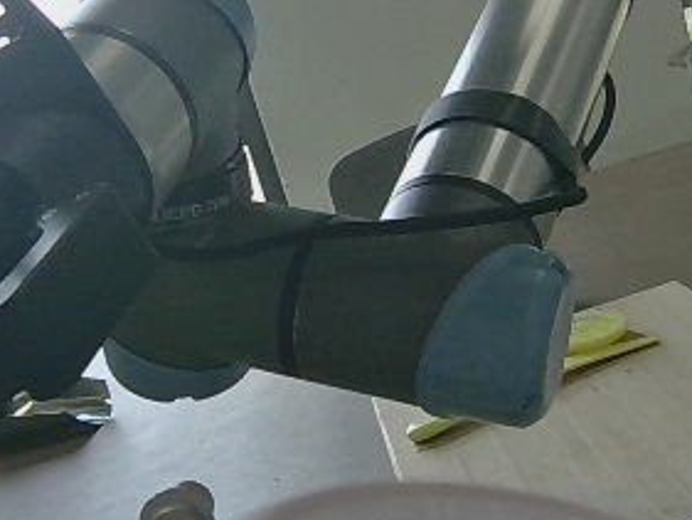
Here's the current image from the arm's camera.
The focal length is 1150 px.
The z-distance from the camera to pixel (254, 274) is 41.8 centimetres.
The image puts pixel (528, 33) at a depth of 51.0 centimetres.
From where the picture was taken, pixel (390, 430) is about 72.9 centimetres away.
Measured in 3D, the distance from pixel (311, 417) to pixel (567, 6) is 41.1 centimetres.
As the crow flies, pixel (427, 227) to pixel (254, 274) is 6.5 centimetres.
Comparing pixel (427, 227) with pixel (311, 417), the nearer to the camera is pixel (427, 227).
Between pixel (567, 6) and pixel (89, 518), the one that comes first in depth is pixel (567, 6).
